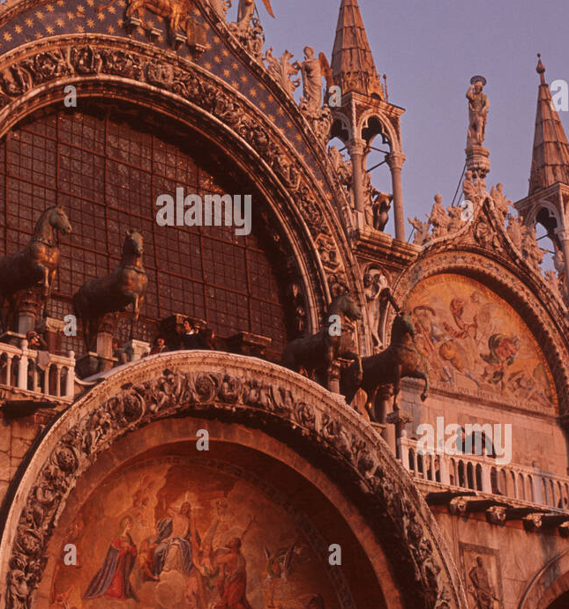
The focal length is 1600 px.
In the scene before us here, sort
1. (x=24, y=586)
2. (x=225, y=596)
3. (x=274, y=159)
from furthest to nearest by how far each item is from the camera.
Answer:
1. (x=274, y=159)
2. (x=225, y=596)
3. (x=24, y=586)

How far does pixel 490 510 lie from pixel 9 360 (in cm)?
928

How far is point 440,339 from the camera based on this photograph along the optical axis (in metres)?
32.1

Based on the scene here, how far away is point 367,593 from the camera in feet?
84.9

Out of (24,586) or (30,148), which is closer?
(24,586)

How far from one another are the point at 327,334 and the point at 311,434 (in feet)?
8.04

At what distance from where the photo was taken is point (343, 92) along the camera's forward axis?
32.4 m

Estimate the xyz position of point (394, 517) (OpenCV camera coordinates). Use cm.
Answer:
(176, 341, 2579)

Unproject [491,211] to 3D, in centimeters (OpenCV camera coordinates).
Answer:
(436, -197, 3384)

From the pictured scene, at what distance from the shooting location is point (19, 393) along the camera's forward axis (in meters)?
21.8

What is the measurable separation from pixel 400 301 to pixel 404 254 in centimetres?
93

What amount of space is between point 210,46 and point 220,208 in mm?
3065

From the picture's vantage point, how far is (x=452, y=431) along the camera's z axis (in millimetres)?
31365

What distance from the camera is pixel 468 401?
3210 centimetres

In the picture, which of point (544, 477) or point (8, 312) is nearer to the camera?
point (8, 312)

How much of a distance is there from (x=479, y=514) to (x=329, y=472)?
10.2 ft

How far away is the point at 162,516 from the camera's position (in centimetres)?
2463

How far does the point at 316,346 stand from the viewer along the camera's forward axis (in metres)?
27.1

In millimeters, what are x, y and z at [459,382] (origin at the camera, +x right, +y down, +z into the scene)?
(3465, 1556, 32050)

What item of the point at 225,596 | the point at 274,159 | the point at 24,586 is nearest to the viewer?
the point at 24,586

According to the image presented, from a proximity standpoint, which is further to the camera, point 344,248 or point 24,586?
point 344,248

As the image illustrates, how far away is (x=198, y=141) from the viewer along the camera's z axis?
1164 inches

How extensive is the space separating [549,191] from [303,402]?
42.7ft
